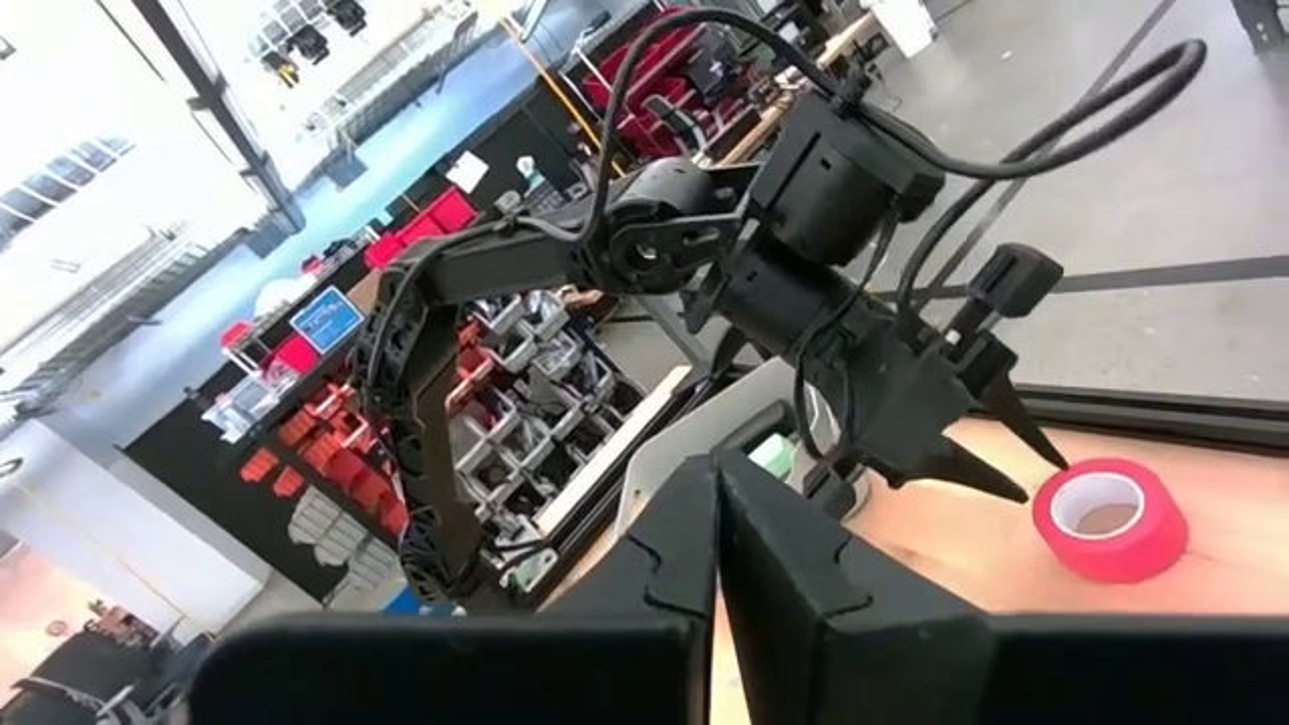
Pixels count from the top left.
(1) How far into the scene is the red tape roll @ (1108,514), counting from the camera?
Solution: 329 millimetres
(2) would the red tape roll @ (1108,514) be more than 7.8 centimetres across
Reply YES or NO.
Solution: NO
